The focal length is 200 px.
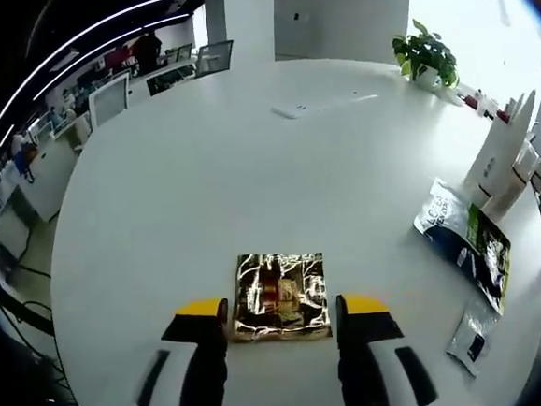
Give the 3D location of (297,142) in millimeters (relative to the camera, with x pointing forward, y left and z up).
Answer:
(242, -34, 77)

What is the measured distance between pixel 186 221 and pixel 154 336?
10.6cm

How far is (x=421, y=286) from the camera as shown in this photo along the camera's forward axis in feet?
0.360

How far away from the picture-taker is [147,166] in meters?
0.241

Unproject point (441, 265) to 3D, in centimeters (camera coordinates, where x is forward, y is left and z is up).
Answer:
(11.7, -14.8, -5.4)

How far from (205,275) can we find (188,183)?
110mm

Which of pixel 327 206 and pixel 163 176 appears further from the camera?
pixel 163 176

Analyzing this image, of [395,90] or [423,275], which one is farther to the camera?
[395,90]

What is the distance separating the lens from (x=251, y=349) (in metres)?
0.099

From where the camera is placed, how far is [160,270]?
13.9 centimetres

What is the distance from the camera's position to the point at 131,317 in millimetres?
109

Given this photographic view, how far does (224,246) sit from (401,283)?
0.142 metres

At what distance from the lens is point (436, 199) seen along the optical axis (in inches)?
6.32

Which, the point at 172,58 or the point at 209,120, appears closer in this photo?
the point at 209,120

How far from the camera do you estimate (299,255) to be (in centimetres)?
14.0

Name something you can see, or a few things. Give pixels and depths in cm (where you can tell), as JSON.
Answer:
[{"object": "dark pouch", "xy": [464, 244]}, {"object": "gold packet", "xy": [280, 297], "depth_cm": 11.9}]

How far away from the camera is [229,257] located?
0.475 feet

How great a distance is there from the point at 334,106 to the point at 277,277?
327 millimetres
